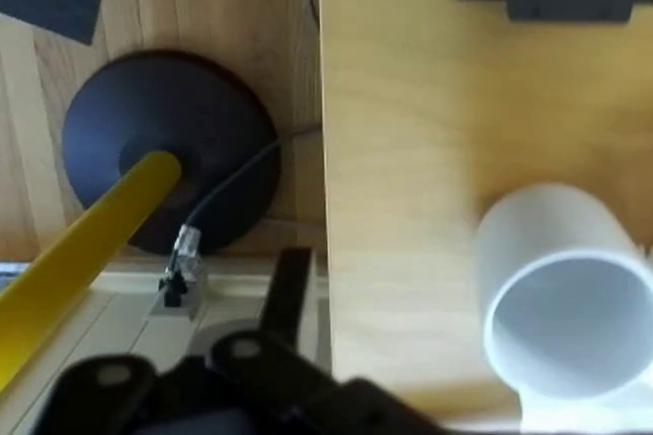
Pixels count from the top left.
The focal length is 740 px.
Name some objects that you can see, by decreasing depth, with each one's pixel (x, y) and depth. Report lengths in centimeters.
- black plastic part: [172, 289]; 121.4 cm
- black round base: [186, 106]; 114.9 cm

